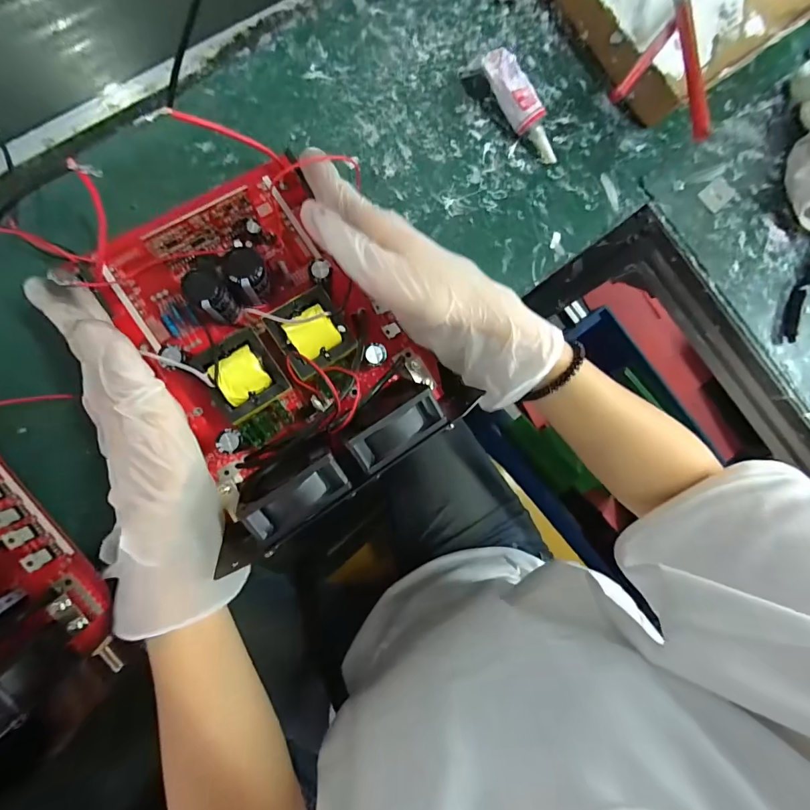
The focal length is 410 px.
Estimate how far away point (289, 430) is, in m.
0.225
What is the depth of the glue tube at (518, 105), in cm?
30.6
